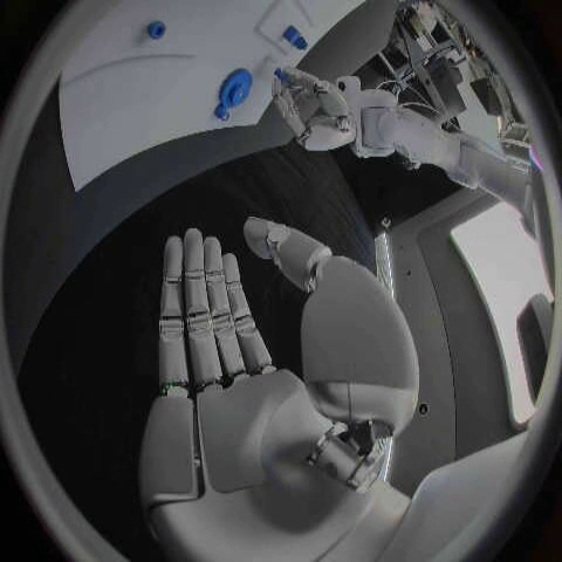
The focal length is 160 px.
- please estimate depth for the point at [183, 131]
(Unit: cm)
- 18.2 cm
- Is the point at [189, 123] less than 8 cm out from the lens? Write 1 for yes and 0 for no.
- 0
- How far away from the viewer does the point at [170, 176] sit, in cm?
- 24.3 cm
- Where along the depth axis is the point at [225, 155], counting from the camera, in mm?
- 363 mm
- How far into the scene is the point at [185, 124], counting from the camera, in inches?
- 6.8 in
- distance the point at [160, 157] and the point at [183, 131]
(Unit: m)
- 0.050 m
